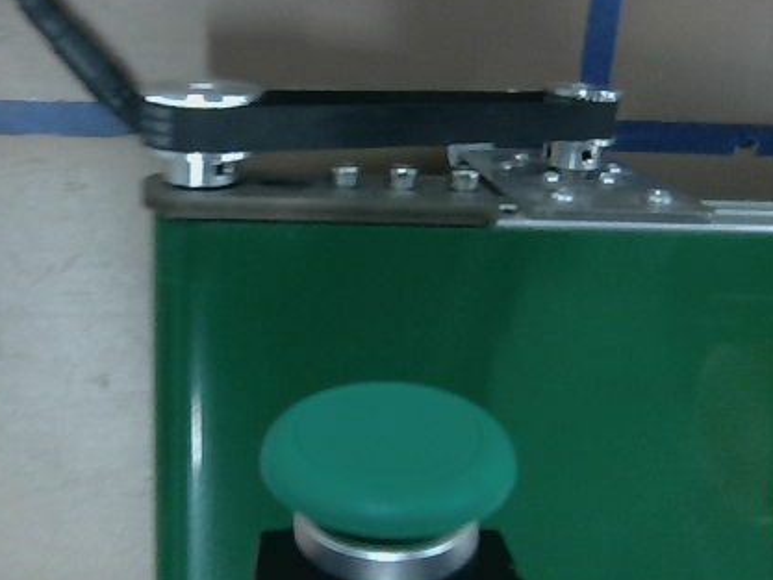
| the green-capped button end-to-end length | 0.037 meters. |
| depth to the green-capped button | 0.122 meters. |
